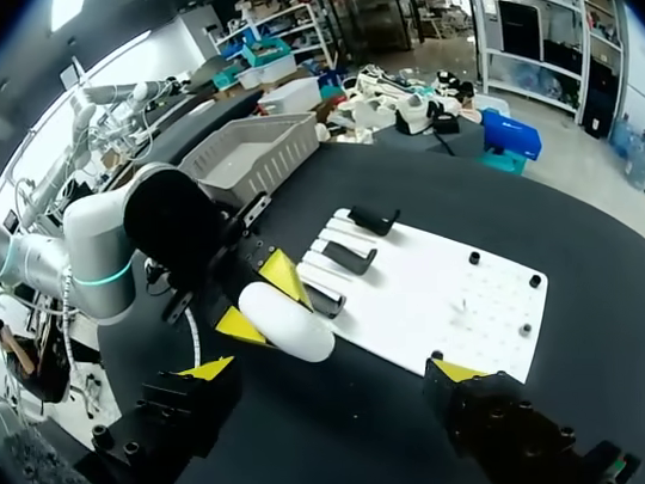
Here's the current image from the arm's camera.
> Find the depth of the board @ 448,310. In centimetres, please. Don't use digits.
Twenty-three centimetres.
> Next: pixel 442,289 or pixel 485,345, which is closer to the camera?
Pixel 485,345.
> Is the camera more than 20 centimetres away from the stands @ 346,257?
Yes.
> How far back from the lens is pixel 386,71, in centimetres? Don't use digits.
Three hundred two centimetres.
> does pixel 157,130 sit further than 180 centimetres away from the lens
Yes.
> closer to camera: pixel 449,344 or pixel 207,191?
Pixel 449,344.
